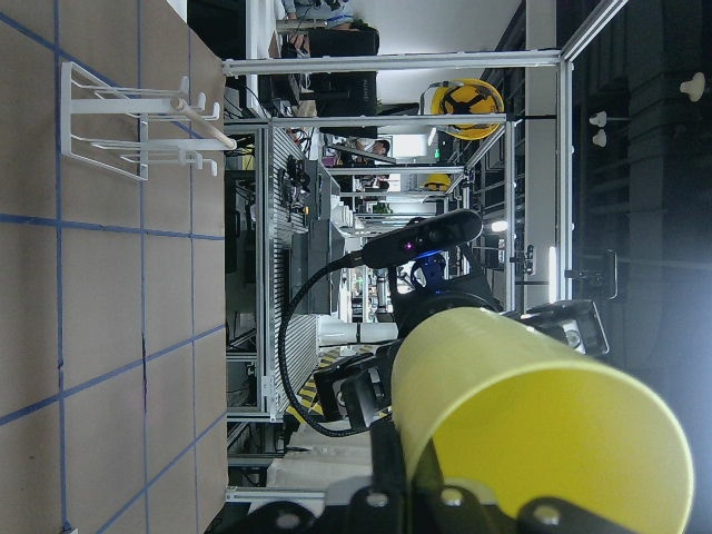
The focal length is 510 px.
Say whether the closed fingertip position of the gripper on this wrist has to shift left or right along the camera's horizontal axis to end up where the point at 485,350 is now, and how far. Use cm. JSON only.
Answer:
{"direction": "right", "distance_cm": 2.2}

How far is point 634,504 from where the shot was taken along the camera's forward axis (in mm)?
153

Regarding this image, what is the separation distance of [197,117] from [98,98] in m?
0.179

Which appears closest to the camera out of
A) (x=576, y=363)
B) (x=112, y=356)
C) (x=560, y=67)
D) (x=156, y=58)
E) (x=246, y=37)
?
(x=576, y=363)

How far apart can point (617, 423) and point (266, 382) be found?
1.711 meters

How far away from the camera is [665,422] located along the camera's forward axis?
138 mm

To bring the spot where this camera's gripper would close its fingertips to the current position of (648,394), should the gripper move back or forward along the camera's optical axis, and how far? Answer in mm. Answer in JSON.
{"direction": "back", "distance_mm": 22}

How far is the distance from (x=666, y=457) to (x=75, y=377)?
0.793 m

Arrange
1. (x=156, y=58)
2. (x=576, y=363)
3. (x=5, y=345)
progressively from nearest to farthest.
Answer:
(x=576, y=363)
(x=5, y=345)
(x=156, y=58)

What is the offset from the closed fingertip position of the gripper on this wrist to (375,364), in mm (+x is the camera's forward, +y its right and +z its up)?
(111, -4, 7)

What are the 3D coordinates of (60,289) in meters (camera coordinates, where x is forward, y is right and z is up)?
(0.715, -0.418, -0.033)

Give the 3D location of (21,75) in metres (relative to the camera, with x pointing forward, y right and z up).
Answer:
(0.634, -0.421, 0.237)

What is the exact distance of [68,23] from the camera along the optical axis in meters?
0.727

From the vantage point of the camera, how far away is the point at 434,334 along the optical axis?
17.2 cm

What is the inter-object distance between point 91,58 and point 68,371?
470 mm

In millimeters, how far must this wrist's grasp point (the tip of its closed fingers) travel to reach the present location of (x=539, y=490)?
61

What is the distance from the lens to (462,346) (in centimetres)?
14.9

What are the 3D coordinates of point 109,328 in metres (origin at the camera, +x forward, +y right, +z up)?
(0.839, -0.411, -0.102)

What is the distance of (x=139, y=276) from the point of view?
3.077 ft

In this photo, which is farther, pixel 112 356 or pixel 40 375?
pixel 112 356

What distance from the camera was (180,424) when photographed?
112.3 cm

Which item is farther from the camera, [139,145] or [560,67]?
[560,67]

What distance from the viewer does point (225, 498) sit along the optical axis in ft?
4.631

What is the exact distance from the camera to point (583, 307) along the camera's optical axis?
10.15 inches

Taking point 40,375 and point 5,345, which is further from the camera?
point 40,375

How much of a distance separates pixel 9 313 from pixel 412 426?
25.62 inches

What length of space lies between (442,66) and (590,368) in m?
1.395
